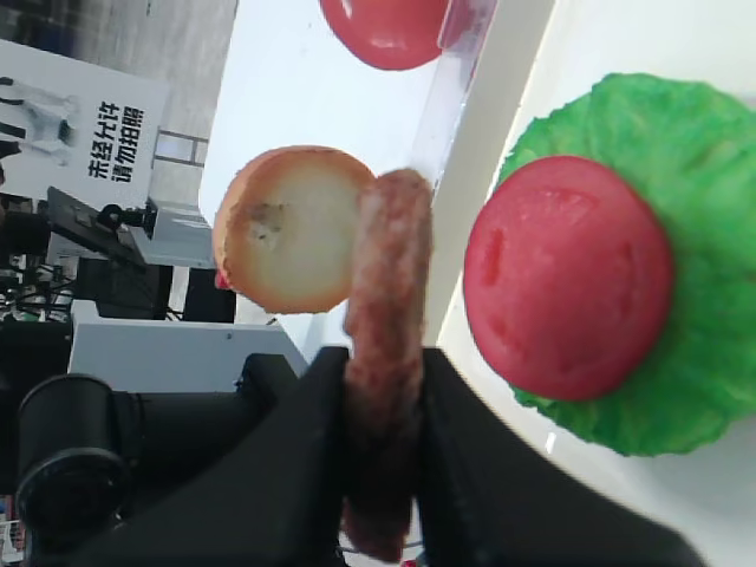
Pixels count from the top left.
**Question:** Estimate the red tomato slice located at [567, 278]'s real width, not how big it looks in the image. Report lengths in centimeters.
**Answer:** Approx. 8.0 cm

**Question:** What is the distance between the camera and the dark reddish-brown meat patty located at [388, 306] (centimeters)?
**Answer:** Approx. 10.1 cm

